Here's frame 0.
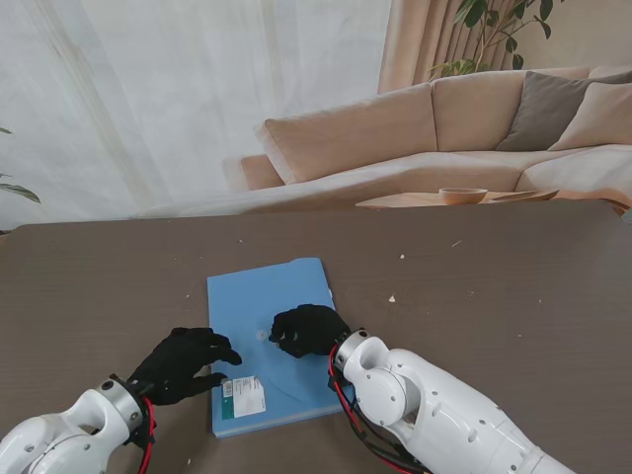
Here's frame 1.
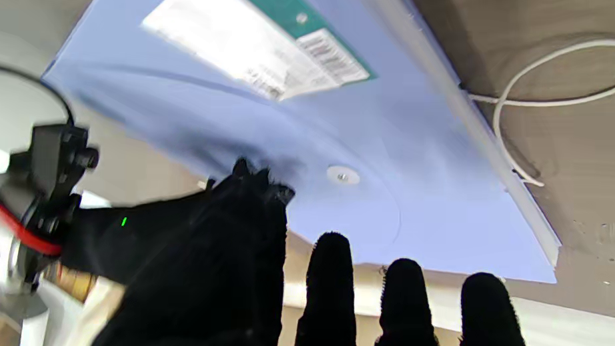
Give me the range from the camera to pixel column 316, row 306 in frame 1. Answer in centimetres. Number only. 11.7
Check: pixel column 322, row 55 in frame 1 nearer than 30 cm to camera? Yes
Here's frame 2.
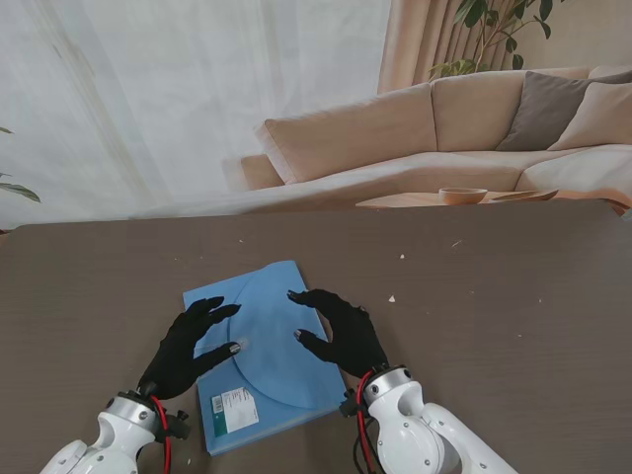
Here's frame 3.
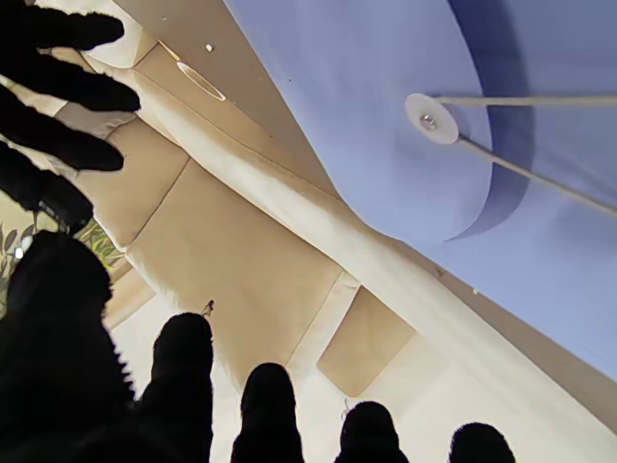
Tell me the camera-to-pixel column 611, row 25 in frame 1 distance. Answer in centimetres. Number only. 11.8
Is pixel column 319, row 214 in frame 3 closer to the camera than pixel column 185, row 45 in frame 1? No
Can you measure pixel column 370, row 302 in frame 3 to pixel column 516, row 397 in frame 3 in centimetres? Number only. 19.0
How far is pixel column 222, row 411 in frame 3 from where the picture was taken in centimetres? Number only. 56.6
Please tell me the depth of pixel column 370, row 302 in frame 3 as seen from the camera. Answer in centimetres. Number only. 57.6
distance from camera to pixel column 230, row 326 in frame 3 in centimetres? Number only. 61.5
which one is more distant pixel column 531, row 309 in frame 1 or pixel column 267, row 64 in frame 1 pixel column 531, row 309 in frame 1
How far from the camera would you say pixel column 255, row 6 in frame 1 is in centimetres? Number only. 13.4
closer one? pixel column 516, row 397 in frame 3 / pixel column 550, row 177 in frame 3 pixel column 550, row 177 in frame 3
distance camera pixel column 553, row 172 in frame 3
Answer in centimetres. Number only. 19.5
